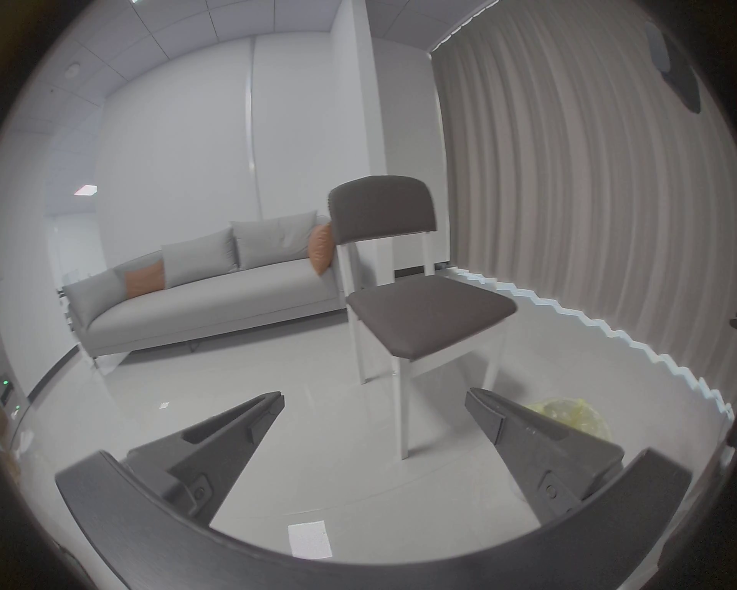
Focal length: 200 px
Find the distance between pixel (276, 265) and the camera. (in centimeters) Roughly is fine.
Maybe 137 centimeters.
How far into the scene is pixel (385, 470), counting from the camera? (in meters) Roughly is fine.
0.48 meters or so.
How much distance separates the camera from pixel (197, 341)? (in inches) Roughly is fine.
About 48 inches.
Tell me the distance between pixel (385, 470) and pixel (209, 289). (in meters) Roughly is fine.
Close to 1.32 meters.
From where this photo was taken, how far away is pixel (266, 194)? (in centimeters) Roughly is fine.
It's about 158 centimeters away.
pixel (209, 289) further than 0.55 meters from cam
Yep
